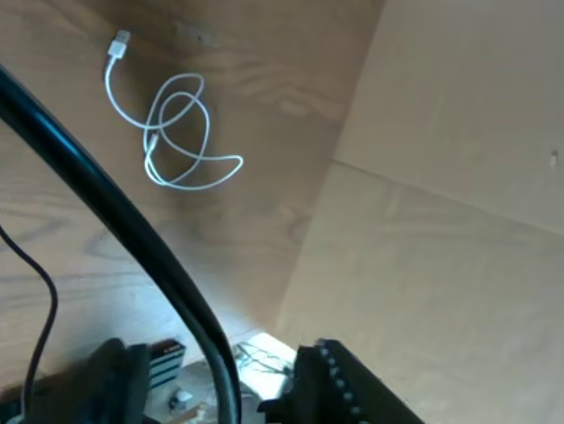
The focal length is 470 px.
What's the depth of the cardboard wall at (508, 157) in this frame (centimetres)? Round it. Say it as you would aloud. eighty-one centimetres
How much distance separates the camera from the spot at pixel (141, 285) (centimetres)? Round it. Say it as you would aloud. fifty-nine centimetres
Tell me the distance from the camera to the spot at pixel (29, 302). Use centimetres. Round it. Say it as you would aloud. forty-five centimetres
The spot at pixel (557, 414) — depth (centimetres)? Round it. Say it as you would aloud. seventy-nine centimetres
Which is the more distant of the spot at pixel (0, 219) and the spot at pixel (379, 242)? the spot at pixel (379, 242)
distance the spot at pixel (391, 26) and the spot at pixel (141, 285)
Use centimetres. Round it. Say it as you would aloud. sixty-seven centimetres
